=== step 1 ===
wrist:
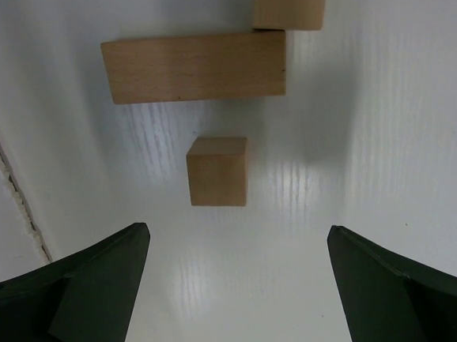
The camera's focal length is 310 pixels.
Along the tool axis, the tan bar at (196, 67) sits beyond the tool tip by 6.1cm.
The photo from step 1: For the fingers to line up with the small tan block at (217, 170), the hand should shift 0.9cm to the left.
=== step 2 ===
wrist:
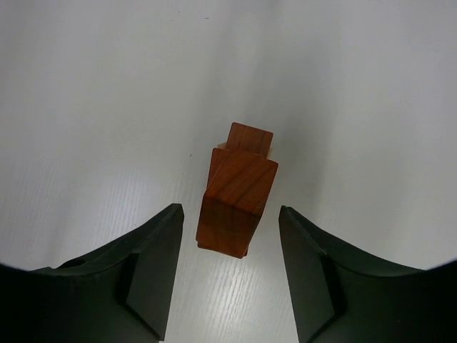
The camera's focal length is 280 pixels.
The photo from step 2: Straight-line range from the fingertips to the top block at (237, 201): 1.4cm.
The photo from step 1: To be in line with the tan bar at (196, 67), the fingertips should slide 1.8cm to the left.
